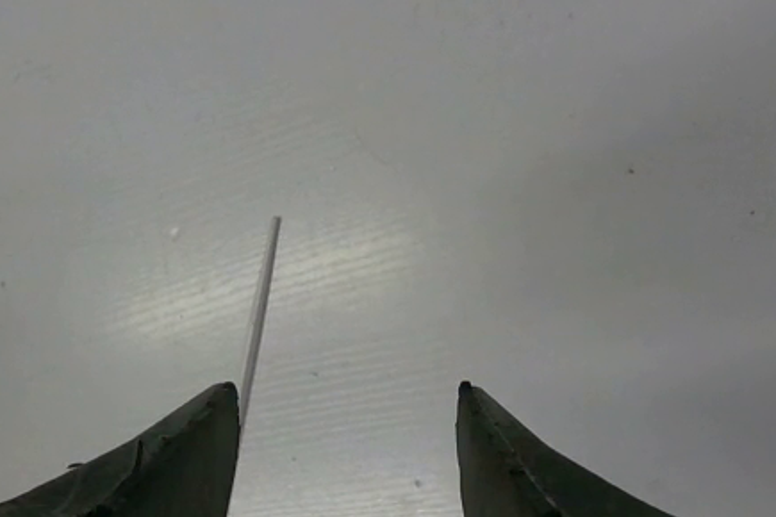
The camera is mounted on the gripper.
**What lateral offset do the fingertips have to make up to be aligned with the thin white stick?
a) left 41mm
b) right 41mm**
a)

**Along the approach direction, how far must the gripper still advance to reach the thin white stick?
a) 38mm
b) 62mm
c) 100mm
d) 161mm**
d)

